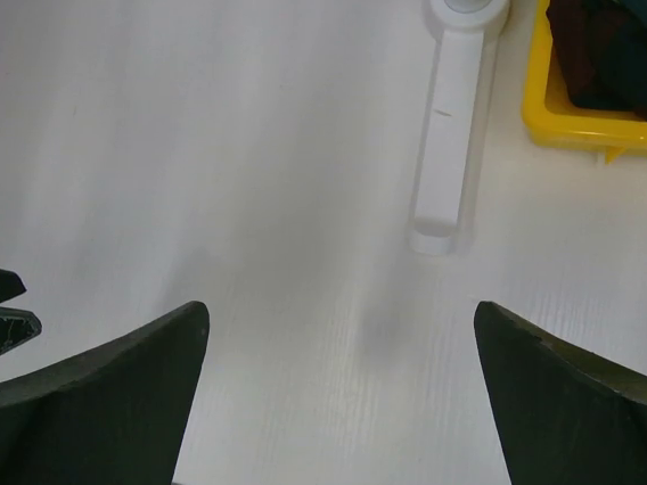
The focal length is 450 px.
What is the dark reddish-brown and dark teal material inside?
It is inside the yellow container.

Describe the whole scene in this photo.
A gripper's two dark jaws reach in from the bottom corners over a pale, mostly bare surface. A long white object with a rounded end lies near the top, and part of a yellow container holding dark contents shows in the upper right corner. Part of another dark object pokes in at the left edge.

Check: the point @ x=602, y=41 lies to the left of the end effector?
No.

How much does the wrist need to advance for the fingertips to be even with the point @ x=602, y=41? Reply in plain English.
Measured along the approach axis, the fingertips are short of the point @ x=602, y=41 by 17.7 centimeters.

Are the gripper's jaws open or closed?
Open

